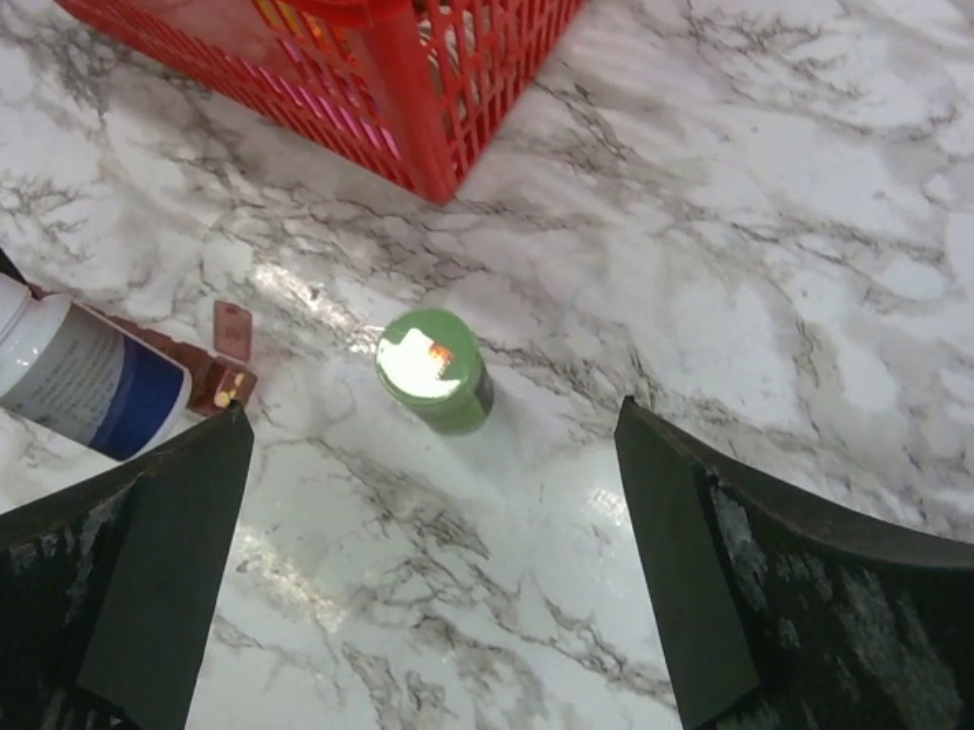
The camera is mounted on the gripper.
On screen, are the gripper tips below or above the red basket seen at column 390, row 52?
The gripper tips appear below the red basket seen at column 390, row 52 in the image.
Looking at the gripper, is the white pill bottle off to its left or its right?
Should be left.
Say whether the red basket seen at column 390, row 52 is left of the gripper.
yes
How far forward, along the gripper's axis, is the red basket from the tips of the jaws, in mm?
183 millimetres in the pointing direction.
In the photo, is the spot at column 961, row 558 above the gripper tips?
No.
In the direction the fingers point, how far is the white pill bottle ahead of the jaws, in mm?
I'd say 72 millimetres.
